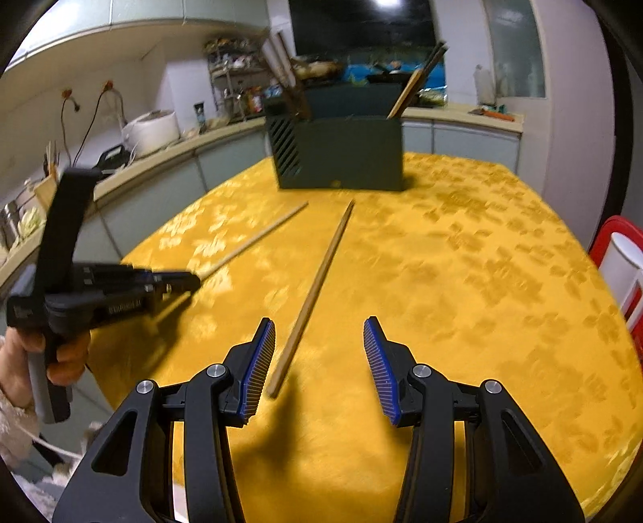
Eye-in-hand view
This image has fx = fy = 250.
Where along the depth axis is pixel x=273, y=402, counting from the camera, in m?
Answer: 0.126 m
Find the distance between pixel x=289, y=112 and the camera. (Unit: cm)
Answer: 31.3 cm
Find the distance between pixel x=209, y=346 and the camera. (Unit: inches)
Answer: 6.4 in
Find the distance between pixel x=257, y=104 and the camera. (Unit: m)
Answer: 1.254 m
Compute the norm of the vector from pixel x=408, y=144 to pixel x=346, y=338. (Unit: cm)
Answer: 96.2 cm
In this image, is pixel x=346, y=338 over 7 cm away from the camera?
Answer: yes
